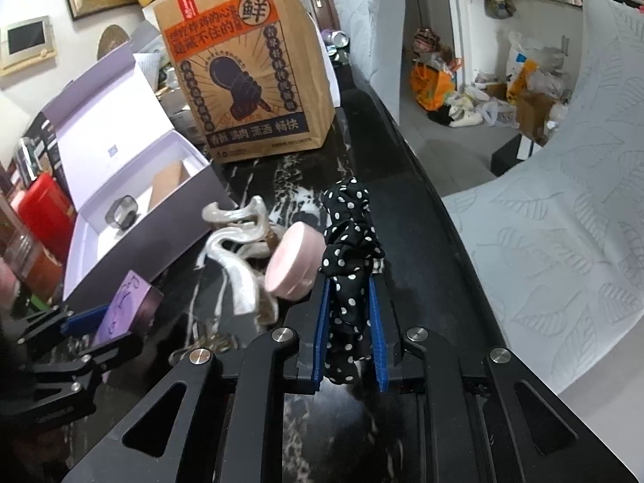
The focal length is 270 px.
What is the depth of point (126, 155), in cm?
32.3
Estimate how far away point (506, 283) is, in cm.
41.1
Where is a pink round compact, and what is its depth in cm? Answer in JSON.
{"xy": [293, 266], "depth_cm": 14.9}
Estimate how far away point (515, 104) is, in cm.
151.2
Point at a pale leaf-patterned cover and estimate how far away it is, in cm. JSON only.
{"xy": [577, 217], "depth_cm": 41.7}
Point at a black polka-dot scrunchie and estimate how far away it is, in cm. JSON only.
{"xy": [351, 235], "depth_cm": 12.6}
